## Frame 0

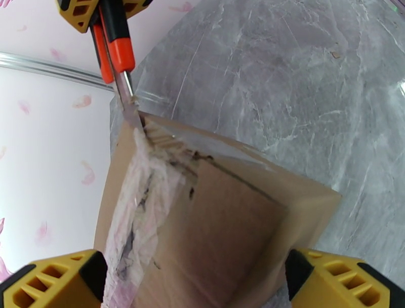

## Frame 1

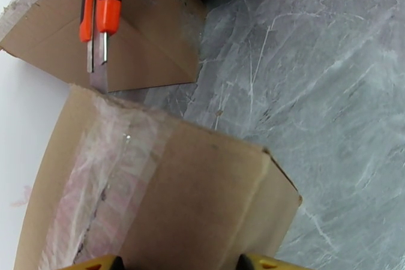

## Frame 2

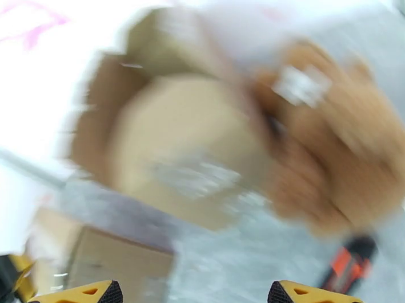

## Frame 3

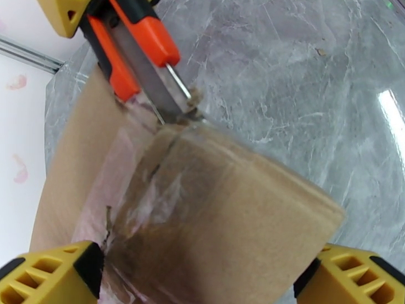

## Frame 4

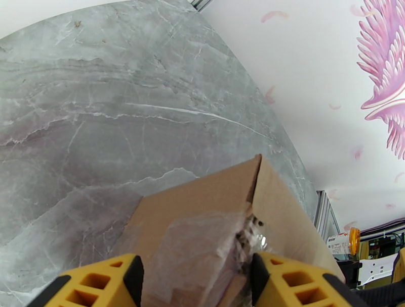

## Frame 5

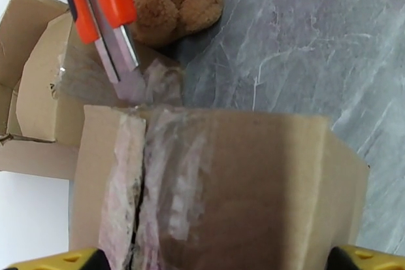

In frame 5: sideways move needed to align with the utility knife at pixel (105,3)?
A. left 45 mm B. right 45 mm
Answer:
A
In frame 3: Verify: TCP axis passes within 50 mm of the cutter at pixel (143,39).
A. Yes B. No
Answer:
B
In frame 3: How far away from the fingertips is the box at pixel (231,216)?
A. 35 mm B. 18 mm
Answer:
A
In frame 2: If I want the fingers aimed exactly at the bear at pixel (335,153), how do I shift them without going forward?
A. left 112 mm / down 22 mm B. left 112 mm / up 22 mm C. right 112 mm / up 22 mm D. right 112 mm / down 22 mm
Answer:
C
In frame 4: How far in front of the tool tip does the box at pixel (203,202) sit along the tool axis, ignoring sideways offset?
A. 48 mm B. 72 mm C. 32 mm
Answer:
A
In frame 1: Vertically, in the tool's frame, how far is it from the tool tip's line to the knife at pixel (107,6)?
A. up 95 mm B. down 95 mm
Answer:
A
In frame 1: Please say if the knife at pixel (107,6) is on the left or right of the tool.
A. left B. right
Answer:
A
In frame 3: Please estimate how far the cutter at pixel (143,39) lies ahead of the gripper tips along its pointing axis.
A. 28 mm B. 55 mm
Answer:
A
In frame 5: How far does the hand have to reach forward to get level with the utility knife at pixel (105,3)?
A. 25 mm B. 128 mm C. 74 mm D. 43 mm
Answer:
D
